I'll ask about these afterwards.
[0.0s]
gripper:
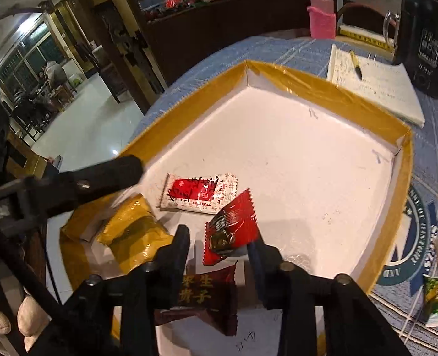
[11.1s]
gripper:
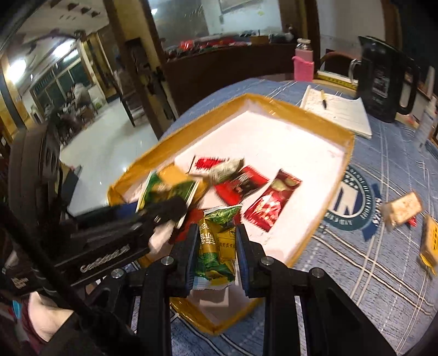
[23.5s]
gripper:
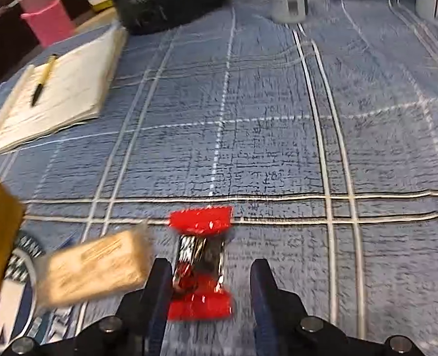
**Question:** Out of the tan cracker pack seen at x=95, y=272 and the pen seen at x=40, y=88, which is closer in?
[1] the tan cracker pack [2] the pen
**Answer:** [1] the tan cracker pack

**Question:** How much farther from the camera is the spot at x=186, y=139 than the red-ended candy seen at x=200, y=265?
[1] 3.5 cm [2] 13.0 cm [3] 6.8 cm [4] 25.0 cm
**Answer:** [3] 6.8 cm

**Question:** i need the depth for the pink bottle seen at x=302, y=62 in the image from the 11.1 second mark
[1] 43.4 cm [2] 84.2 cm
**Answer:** [1] 43.4 cm

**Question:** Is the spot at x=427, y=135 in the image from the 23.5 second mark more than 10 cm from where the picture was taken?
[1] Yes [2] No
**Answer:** [1] Yes

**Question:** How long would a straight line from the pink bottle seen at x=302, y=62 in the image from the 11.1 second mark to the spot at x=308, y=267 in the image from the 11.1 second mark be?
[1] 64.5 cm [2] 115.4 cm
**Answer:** [1] 64.5 cm

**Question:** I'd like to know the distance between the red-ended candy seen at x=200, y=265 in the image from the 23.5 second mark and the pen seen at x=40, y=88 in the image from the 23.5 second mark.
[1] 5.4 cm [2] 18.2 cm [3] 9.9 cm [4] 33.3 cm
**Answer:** [4] 33.3 cm

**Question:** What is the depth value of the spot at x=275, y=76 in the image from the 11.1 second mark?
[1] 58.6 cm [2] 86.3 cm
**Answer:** [1] 58.6 cm

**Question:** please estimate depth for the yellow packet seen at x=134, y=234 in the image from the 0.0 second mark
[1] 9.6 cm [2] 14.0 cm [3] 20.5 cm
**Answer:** [2] 14.0 cm

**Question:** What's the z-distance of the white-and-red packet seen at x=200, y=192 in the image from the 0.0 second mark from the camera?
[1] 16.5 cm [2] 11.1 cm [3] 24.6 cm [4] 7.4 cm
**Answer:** [1] 16.5 cm

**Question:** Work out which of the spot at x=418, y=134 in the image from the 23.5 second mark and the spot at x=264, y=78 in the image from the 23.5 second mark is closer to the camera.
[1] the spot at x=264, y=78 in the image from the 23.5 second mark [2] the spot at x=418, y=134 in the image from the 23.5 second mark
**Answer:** [2] the spot at x=418, y=134 in the image from the 23.5 second mark

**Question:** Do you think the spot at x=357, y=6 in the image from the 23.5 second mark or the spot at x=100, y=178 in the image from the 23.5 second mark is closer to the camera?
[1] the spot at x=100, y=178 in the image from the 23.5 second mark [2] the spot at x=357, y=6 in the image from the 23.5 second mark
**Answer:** [1] the spot at x=100, y=178 in the image from the 23.5 second mark

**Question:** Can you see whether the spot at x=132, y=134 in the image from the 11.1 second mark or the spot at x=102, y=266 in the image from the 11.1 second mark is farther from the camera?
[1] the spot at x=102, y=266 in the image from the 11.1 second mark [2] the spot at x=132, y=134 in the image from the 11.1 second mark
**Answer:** [2] the spot at x=132, y=134 in the image from the 11.1 second mark

